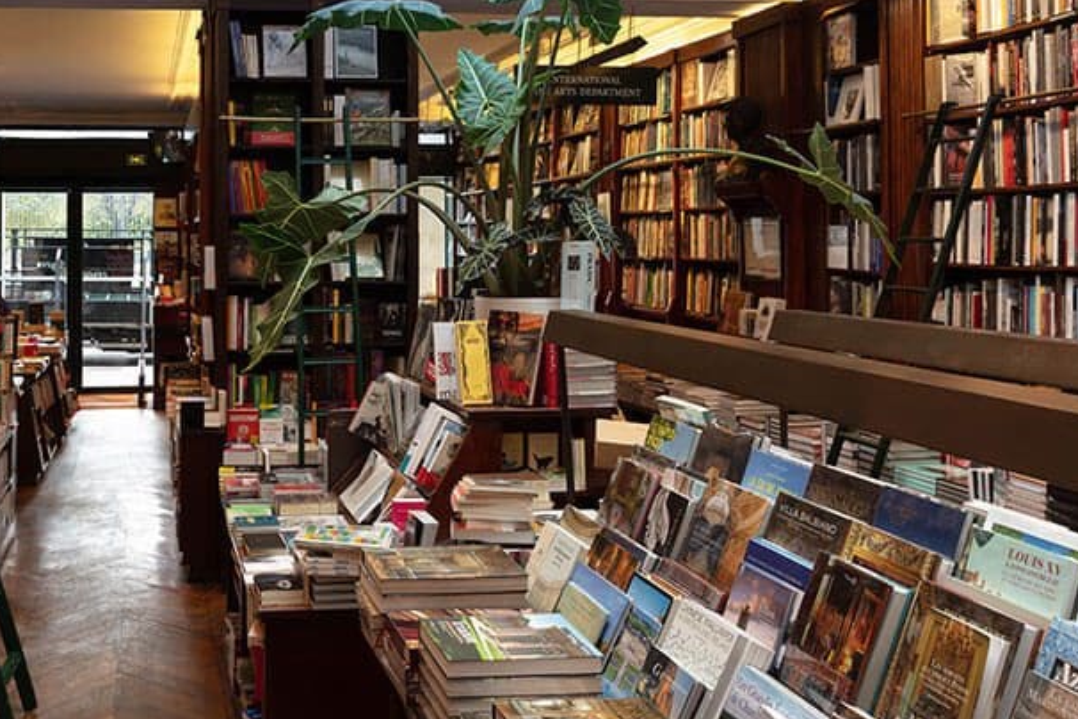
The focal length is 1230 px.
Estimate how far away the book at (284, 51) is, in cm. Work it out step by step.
Edges: (284, 25), (284, 78)
True span ≈ 26.8 cm
Apparent span = 78 − 25 = 53 px
Depth = focal length × true span / apparent span = 1230 × 26.8 / 53 = 622.0 cm
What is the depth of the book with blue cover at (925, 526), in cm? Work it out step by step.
Edges: (873, 508), (964, 537)
True span ≈ 11.2 cm
Apparent span = √((964 − 873)² + (537 − 508)²) = 96 px
Depth = focal length × true span / apparent span = 1230 × 11.2 / 96 = 143.5 cm
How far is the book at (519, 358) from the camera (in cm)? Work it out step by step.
Edges: (515, 310), (515, 406)
True span ≈ 27.4 cm
Apparent span = 406 − 310 = 96 px
Depth = focal length × true span / apparent span = 1230 × 27.4 / 96 = 351.1 cm
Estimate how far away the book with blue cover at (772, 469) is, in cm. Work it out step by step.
Edges: (746, 464), (808, 484)
True span ≈ 9.3 cm
Apparent span = √((808 − 746)² + (484 − 464)²) = 65 px
Depth = focal length × true span / apparent span = 1230 × 9.3 / 65 = 176.0 cm
